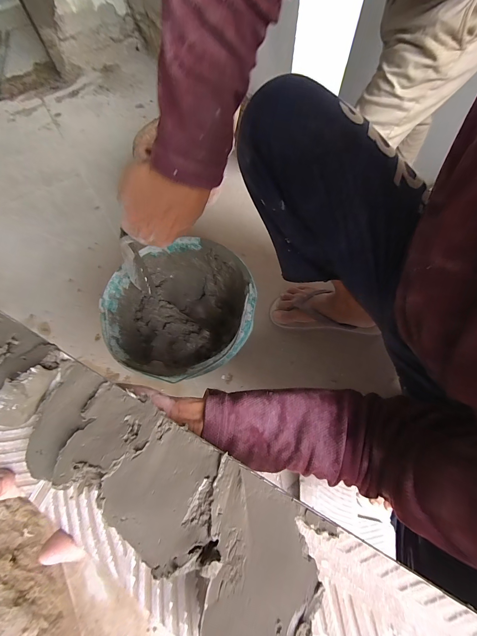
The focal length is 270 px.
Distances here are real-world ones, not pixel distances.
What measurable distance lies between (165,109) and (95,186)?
749 millimetres

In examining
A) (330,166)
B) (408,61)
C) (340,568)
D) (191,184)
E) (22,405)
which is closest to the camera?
(340,568)

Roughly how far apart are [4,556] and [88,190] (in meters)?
0.86

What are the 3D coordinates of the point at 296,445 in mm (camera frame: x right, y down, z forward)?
(56, 122, 255)

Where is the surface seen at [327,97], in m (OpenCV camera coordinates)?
(0.100, -0.248, 0.299)

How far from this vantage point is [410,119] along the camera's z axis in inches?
29.71

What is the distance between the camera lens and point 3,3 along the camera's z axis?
1237 mm

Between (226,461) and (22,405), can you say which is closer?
(226,461)

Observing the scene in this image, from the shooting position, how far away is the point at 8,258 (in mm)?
712

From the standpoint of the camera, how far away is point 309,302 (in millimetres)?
586

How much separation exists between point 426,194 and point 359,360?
0.34 meters

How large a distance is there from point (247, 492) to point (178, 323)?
403 millimetres

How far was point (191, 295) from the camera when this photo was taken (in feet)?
2.07

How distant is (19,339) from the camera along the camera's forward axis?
9.32 inches

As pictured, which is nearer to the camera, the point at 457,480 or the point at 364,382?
the point at 457,480

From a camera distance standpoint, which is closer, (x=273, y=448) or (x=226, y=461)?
(x=226, y=461)

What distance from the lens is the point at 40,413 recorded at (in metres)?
0.20

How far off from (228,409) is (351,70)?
1086 millimetres

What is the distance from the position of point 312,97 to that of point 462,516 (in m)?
0.40

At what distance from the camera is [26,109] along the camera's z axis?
0.94 meters

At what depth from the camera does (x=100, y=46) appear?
0.99 m

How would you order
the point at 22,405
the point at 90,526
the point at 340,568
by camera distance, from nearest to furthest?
the point at 340,568, the point at 90,526, the point at 22,405

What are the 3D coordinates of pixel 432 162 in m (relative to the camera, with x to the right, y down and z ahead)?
(0.803, -0.644, 1.103)
